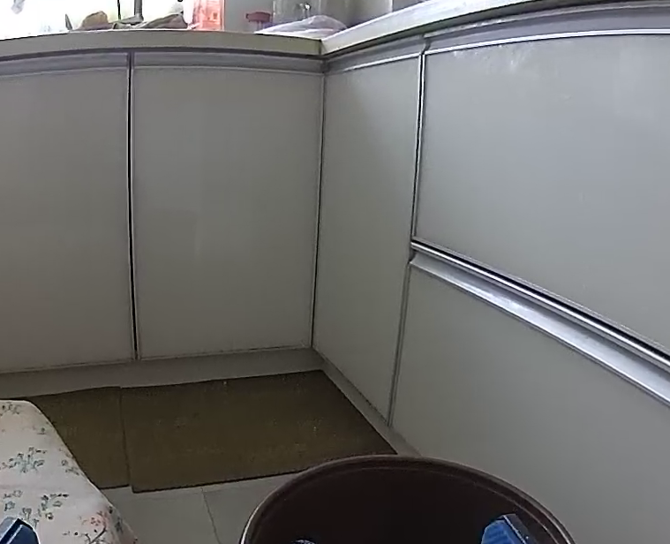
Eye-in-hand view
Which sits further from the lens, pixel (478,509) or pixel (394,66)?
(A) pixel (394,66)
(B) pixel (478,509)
(A)
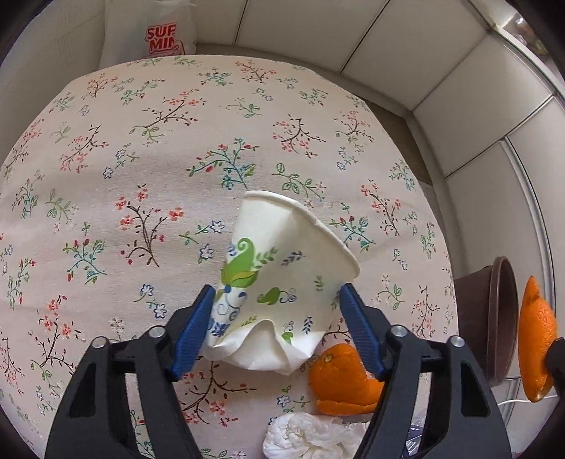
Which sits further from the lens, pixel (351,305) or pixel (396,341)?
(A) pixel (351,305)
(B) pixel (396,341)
(A)
